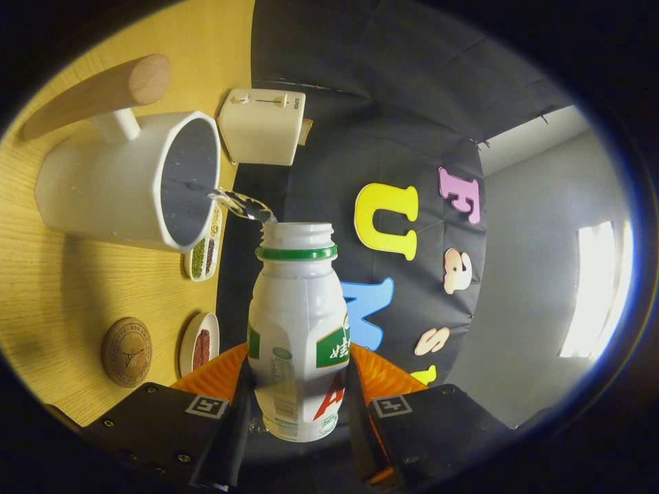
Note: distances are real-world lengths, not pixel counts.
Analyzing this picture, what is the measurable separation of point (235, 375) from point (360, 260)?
80.9cm

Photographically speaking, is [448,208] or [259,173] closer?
[259,173]

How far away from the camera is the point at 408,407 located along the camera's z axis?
0.198ft

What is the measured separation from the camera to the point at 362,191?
0.935m

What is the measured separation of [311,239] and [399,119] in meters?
1.403

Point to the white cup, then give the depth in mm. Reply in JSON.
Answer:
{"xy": [125, 182], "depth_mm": 58}

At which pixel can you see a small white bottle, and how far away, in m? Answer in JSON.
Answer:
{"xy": [297, 323], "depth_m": 0.092}

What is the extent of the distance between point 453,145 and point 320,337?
1654mm

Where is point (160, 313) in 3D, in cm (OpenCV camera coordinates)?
(-23.8, 10.8, 24.2)

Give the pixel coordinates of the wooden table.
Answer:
(36, 275)

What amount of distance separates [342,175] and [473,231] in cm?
85.0

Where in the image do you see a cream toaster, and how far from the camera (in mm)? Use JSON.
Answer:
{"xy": [263, 127], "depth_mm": 463}

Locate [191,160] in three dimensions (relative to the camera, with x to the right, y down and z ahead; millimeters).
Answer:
(-93, -71, 123)

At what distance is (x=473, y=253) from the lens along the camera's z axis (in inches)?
43.19

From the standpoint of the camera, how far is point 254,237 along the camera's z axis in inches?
30.14

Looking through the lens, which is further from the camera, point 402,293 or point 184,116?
point 402,293

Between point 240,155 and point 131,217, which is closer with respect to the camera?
point 131,217

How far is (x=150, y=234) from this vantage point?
0.074m

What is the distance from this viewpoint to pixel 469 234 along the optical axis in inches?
43.66

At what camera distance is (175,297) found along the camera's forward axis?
29.8 centimetres

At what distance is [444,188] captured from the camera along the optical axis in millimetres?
1110

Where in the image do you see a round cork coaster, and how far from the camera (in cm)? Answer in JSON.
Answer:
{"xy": [127, 352], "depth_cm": 14.0}

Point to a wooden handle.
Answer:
(98, 93)
